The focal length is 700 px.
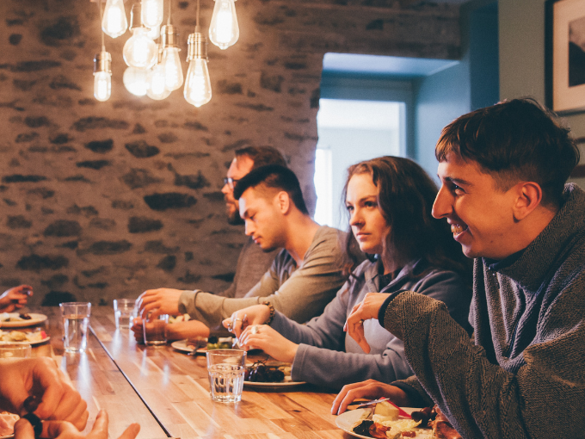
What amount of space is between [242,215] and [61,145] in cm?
197

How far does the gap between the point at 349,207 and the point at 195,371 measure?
747mm

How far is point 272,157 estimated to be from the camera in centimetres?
351

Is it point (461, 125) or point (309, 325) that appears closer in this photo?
point (461, 125)

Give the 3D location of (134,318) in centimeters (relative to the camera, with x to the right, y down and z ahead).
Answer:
(-57, 36, 253)

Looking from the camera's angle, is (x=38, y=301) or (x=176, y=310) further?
(x=38, y=301)

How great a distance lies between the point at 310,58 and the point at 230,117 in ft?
2.41

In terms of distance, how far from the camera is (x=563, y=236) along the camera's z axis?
1.33 meters

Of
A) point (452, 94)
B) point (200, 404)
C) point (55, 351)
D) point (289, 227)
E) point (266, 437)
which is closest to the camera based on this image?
point (266, 437)

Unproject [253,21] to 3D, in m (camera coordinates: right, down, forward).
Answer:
(-0.27, -1.38, 4.85)

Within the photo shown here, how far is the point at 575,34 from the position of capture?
3.34 meters

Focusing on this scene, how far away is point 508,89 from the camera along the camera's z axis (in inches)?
152

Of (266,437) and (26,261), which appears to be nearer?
(266,437)

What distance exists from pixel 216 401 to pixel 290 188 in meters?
1.57

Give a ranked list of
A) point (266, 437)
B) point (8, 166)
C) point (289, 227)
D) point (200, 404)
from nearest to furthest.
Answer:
1. point (266, 437)
2. point (200, 404)
3. point (289, 227)
4. point (8, 166)

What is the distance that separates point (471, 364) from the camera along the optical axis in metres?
1.23

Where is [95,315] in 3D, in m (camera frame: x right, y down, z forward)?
(-0.95, 0.46, 3.34)

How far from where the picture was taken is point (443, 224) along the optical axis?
203 centimetres

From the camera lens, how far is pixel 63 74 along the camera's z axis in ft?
14.9

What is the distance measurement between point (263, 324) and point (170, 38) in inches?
38.2

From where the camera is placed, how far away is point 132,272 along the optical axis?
4.71 m

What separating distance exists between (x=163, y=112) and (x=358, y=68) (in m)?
1.71

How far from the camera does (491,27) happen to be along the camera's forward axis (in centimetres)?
519
